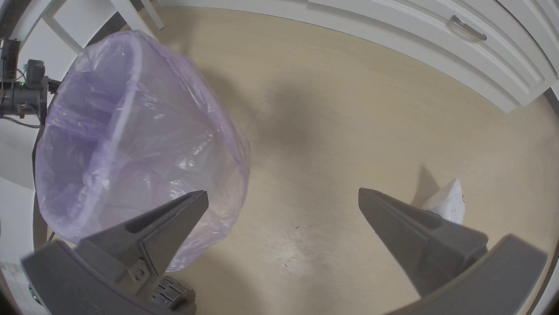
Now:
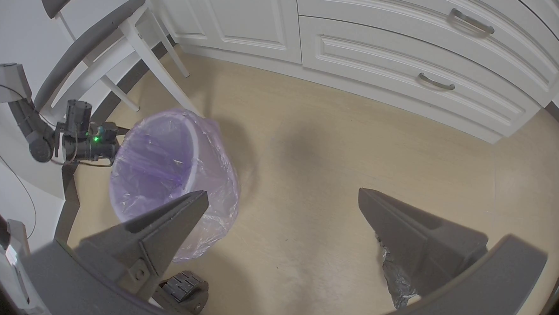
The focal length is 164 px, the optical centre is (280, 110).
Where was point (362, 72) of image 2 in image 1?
[385, 9]
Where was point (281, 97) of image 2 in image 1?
[279, 41]
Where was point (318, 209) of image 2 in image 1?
[338, 182]
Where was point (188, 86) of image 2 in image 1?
[162, 38]
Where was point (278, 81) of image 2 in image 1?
[274, 23]
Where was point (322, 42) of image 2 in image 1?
out of view
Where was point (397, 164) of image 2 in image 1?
[426, 123]
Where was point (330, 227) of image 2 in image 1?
[355, 205]
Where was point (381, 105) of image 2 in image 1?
[401, 55]
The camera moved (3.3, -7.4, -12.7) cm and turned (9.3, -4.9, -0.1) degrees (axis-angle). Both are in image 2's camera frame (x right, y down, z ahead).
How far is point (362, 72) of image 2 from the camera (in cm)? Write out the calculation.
Match in image 1: (385, 9)
Lens distortion: too large to triangulate
Estimated depth ≈ 44.6 cm
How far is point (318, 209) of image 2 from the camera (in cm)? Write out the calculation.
Match in image 1: (338, 182)
Lens distortion: too large to triangulate
Estimated depth ≈ 36.7 cm
